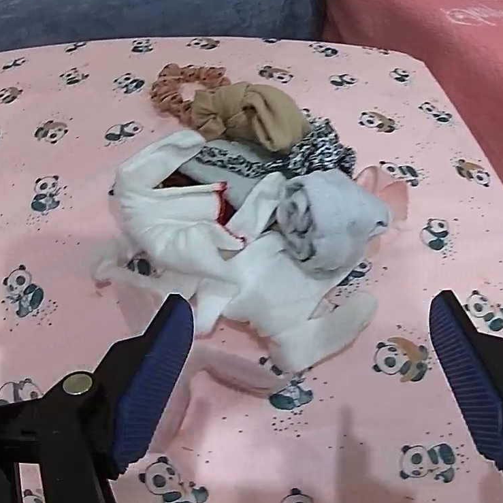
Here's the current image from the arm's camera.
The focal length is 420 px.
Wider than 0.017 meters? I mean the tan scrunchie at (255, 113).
yes

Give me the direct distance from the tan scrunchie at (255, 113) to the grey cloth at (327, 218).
0.101 meters

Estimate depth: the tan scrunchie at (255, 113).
0.289 meters

